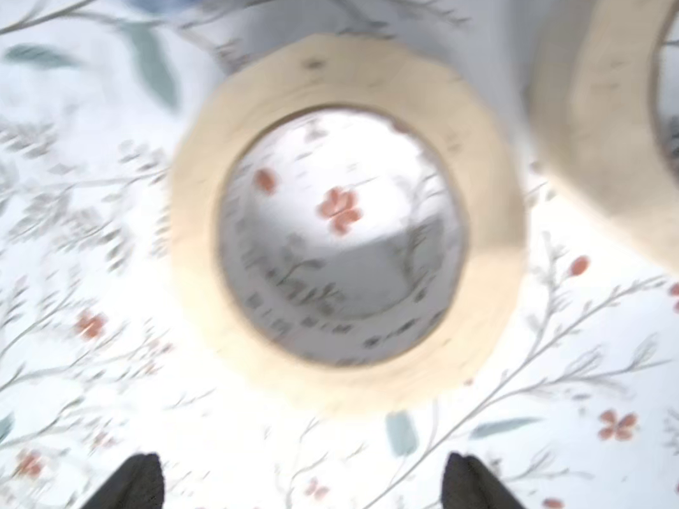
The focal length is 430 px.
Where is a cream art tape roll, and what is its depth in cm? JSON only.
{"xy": [348, 215], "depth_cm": 17.3}
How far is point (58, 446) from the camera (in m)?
0.222
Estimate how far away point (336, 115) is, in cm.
16.6
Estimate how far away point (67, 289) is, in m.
0.202
